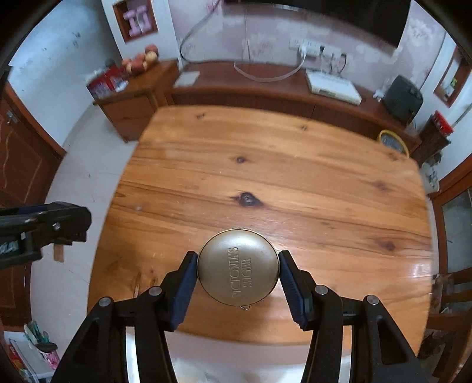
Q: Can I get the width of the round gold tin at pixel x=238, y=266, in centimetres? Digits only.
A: 4.4
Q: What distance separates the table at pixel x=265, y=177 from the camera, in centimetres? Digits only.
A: 26.4
